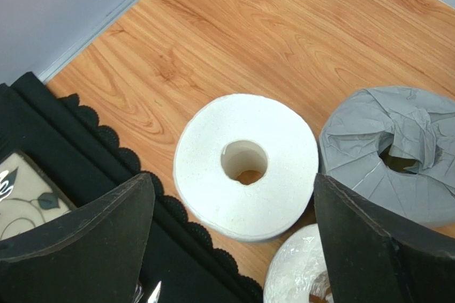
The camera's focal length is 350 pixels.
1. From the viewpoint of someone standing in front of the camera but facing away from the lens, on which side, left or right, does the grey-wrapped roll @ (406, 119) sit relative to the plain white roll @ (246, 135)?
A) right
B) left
A) right
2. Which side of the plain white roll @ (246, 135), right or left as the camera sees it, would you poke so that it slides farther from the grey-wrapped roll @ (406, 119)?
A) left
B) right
B) right
